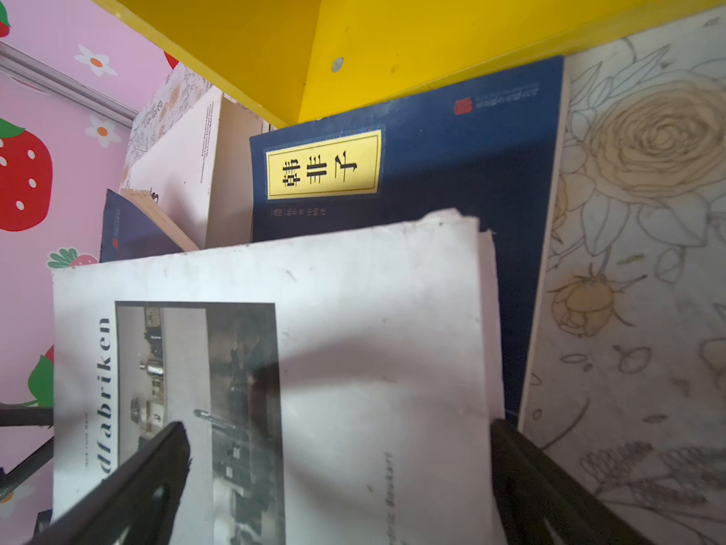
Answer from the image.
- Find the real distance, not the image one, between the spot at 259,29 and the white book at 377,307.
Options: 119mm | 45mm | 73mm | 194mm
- 194mm
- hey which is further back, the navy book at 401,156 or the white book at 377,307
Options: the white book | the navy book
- the navy book
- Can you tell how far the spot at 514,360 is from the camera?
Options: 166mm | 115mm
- 115mm
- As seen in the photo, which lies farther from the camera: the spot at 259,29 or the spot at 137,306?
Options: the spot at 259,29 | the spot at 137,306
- the spot at 259,29
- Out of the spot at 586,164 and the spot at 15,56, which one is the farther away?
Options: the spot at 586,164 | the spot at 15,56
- the spot at 15,56
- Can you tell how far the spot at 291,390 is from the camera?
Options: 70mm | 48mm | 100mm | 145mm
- 100mm
